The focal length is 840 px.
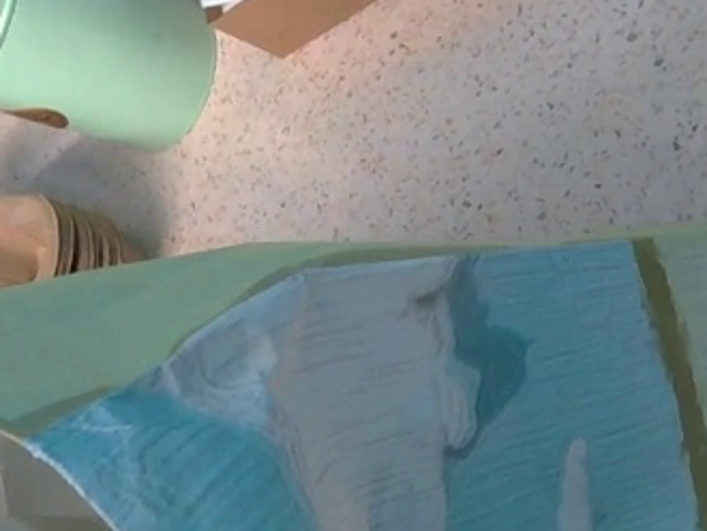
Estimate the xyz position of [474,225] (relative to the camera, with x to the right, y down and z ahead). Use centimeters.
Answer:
(5.6, -1.8, 39.7)

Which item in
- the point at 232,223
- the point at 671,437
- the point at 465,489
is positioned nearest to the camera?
the point at 465,489

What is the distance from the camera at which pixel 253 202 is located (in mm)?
495

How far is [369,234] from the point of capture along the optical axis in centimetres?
43.7

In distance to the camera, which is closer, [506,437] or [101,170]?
[506,437]

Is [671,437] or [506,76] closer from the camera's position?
[671,437]

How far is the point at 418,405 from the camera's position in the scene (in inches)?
4.46

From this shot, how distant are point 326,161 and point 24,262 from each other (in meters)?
0.217

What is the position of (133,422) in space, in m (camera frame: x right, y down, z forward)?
(-0.019, 0.014, 0.072)

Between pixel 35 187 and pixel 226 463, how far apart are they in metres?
0.639

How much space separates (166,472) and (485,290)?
0.222 ft

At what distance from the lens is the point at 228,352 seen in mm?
84

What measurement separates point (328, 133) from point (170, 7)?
0.141 metres

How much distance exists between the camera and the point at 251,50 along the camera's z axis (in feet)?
1.690

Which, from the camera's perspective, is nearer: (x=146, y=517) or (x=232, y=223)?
(x=146, y=517)

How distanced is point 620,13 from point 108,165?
37.3cm

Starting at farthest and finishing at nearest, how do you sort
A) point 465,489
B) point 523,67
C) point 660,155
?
1. point 523,67
2. point 660,155
3. point 465,489

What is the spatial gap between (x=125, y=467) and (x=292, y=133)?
424mm

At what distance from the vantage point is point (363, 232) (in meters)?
0.439

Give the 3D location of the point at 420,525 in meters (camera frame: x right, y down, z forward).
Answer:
(0.009, 0.036, 0.113)

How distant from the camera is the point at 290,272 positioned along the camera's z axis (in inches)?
3.88

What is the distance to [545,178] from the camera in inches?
14.82

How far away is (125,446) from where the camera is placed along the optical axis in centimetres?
7.0
